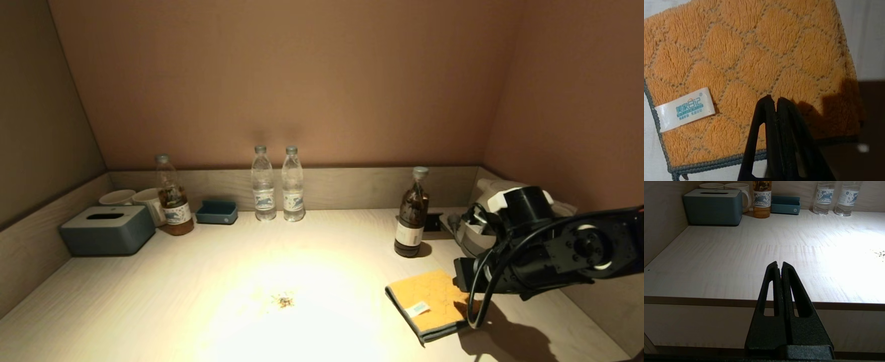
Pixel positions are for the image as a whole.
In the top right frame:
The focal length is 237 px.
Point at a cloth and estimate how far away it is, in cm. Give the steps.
Pixel: (742, 63)
Endpoints: (647, 97), (848, 48)
Span in pixels = √((848 − 647)² + (97 − 48)²) = 207 px
Physical span ≈ 16.3 cm
Depth = focal length × physical span ÷ span in pixels = 237 × 16.3 ÷ 207 = 18.7 cm
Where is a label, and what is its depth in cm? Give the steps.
Pixel: (684, 109)
Endpoints: (679, 97), (688, 122)
Span in pixels = √((688 − 679)² + (122 − 97)²) = 27 px
Physical span ≈ 2.2 cm
Depth = focal length × physical span ÷ span in pixels = 237 × 2.2 ÷ 27 = 19.3 cm
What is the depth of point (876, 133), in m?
0.183
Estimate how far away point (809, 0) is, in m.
0.169
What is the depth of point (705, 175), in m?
0.209
